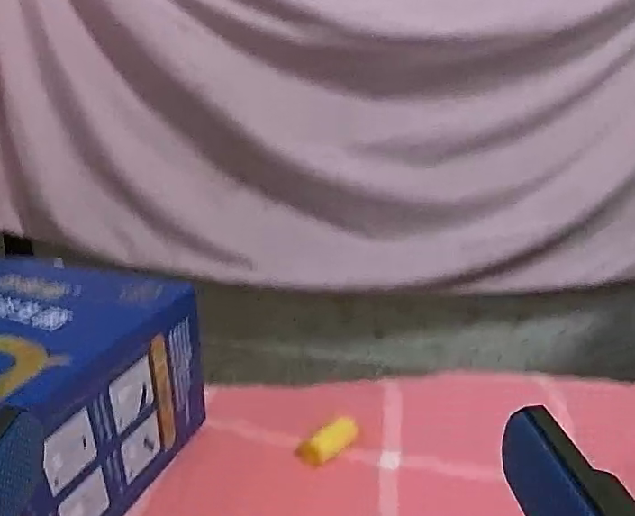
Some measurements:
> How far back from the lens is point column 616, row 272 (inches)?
39.4
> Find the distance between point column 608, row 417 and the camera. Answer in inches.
11.5
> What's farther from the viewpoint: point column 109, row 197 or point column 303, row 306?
point column 303, row 306
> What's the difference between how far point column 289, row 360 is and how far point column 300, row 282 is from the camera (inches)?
6.9
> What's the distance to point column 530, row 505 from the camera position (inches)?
3.7
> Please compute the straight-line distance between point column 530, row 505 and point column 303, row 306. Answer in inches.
41.9
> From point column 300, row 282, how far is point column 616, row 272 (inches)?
25.1
